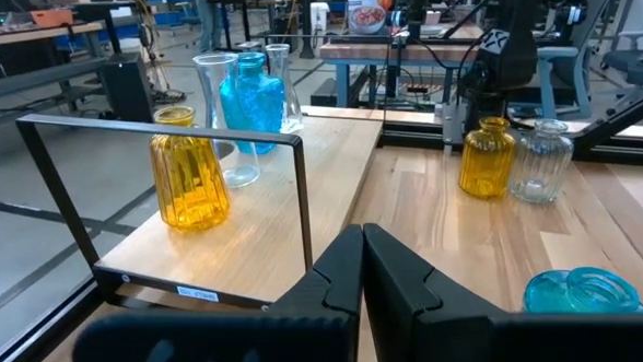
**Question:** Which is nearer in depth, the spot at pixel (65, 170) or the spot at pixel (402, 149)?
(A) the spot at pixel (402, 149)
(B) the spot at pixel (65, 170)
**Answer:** A

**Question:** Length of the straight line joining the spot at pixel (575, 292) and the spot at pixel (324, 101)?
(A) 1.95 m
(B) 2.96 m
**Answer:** A

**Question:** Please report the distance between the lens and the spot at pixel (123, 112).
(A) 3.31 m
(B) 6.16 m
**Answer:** A

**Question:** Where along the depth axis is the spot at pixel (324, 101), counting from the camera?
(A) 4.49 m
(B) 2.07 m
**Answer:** B

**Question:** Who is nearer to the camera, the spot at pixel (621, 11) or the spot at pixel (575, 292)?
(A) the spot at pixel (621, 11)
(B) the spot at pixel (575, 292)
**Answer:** B

